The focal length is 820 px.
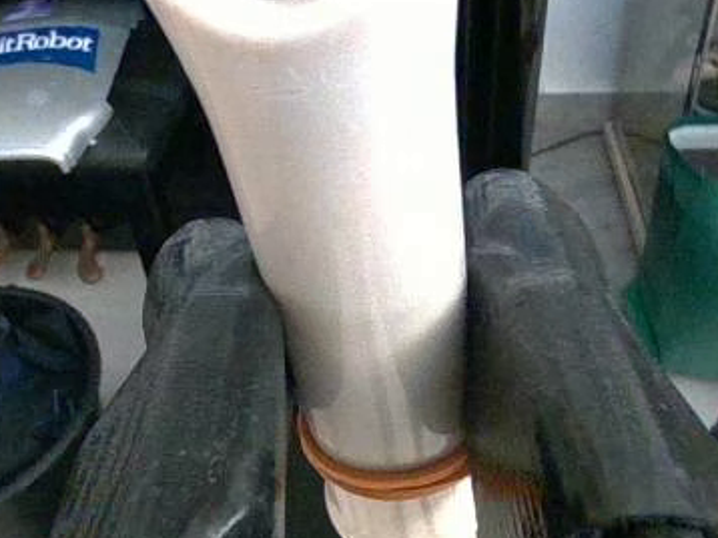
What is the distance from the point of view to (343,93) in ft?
0.207

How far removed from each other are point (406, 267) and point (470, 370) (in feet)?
0.060

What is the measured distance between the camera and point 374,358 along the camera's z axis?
84mm

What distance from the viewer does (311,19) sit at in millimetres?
59

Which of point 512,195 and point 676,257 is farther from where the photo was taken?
point 676,257

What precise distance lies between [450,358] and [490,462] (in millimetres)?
11

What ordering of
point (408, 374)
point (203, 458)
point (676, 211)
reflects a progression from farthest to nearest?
point (676, 211) → point (408, 374) → point (203, 458)

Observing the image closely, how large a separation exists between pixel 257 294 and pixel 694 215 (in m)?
0.938

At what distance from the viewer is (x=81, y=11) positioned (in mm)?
762

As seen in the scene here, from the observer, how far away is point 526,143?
2.736 ft

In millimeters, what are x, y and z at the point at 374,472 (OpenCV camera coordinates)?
(2, 23, 97)

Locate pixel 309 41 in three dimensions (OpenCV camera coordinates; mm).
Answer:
(-4, -17, 60)

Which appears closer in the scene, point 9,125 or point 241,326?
point 241,326

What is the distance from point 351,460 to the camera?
0.316ft

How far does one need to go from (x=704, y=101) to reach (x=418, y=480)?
110.4cm

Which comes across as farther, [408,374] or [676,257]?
[676,257]

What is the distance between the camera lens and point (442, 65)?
0.217 feet

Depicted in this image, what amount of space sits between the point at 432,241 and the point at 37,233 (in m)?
1.275

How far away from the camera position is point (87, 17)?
758mm

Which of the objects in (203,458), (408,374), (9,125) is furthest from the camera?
(9,125)

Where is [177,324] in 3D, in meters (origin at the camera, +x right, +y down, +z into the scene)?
(-0.017, 0.005, 0.078)

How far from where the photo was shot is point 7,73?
0.709 m
